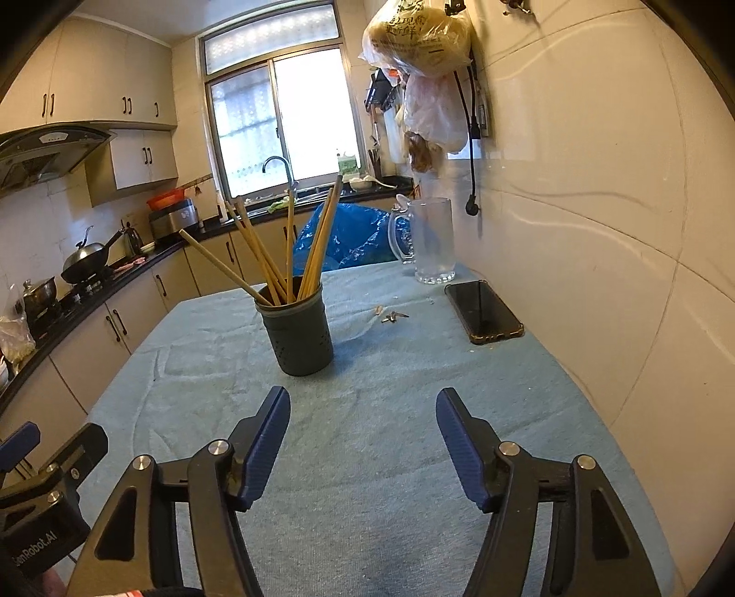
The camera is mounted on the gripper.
Query: What's the distance from my viewpoint to point [414, 527] in m?
Result: 0.16
Query: Determine whether point [157, 290] or point [491, 321] is closer to the camera.
Result: point [491, 321]
Query: Which lies at the greater depth: point [296, 520] or point [153, 232]?
Result: point [153, 232]
Query: What's the distance from my viewpoint to point [365, 181] in m?
Result: 1.45
Query: How far back from the lens is point [317, 119] in m?
Result: 1.71
Query: Quick check: how far is point [157, 290] from point [153, 232] in m?
Result: 0.50
Query: Give an estimate of the distance between point [414, 527] and point [365, 181]. (Unit: m)
Result: 1.58
